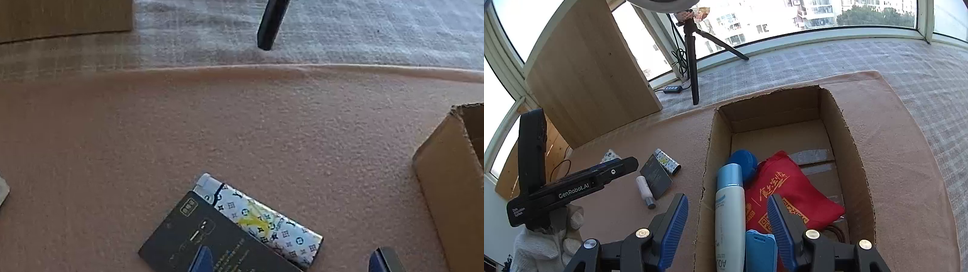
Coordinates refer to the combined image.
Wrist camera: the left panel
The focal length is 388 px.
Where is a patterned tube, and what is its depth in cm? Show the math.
Pixel: (270, 221)
Edge pixels: (194, 188), (316, 254)
Size in the image = √((316 − 194)² + (254 − 188)²) = 139 px
Actual size ≈ 8.1 cm
Depth = focal length × actual size / size in the image = 388 × 8.1 / 139 = 22.6 cm
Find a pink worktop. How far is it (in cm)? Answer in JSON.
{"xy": [86, 137], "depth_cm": 23.0}
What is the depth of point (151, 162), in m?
0.233
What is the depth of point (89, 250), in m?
0.193
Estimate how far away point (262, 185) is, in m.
0.245
